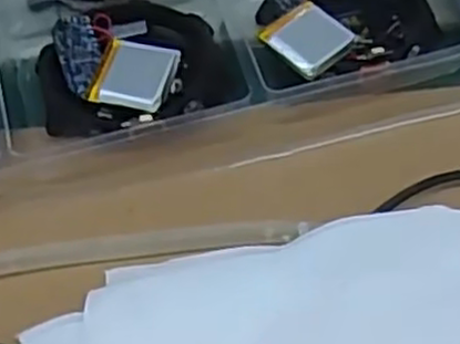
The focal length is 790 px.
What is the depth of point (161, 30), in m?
0.228
